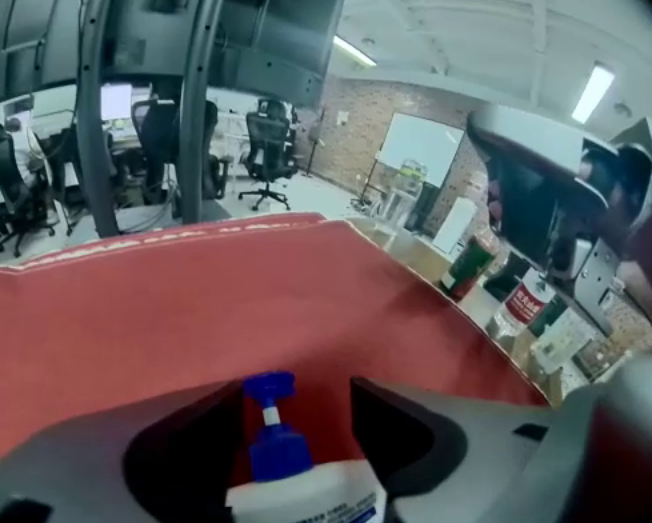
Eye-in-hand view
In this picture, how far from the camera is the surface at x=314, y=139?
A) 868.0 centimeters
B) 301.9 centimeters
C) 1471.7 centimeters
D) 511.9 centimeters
D) 511.9 centimeters
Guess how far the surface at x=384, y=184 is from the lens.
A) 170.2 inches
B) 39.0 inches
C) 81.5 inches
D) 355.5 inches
A) 170.2 inches
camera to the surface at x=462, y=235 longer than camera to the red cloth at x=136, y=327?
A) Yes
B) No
A) Yes
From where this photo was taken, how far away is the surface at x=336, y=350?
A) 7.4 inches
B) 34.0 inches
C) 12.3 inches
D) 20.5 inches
A) 7.4 inches
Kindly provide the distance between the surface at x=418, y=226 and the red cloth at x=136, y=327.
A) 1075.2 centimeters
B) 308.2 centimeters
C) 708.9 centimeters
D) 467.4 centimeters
D) 467.4 centimeters
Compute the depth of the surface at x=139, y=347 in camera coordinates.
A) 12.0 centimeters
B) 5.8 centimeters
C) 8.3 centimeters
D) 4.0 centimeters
A) 12.0 centimeters
